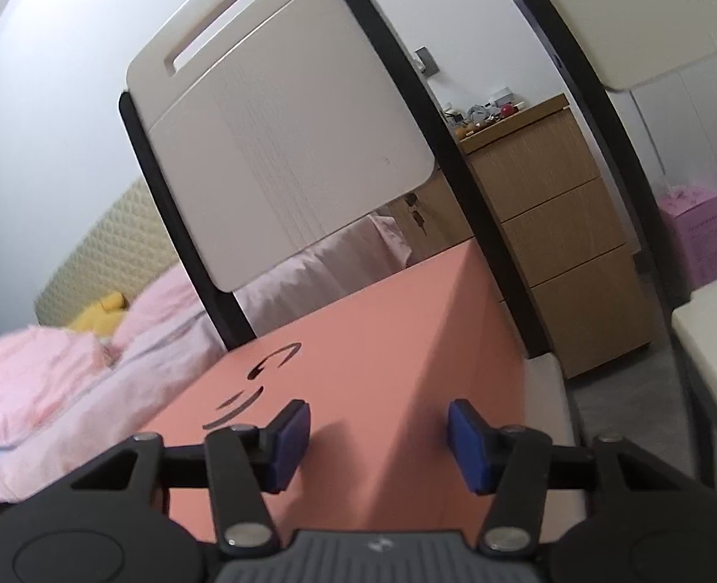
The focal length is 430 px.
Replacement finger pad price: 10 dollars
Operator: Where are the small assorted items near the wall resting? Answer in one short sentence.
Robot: They are on top of the wooden drawer cabinet.
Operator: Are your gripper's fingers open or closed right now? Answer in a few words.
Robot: They are open.
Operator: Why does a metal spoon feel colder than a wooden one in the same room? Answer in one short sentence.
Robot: Metal conducts heat away from your hand faster than wood does.
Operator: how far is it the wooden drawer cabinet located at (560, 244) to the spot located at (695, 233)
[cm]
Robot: about 35.6 cm
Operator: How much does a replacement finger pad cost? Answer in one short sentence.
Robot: A replacement finger pad costs 10 dollars.
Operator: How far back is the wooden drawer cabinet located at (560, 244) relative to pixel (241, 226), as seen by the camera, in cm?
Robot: about 31.1 cm
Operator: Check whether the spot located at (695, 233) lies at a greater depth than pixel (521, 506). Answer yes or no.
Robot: yes
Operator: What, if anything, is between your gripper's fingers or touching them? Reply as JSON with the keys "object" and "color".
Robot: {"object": "box-shaped item", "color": "salmon pink"}
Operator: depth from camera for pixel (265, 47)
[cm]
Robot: about 38.1 cm
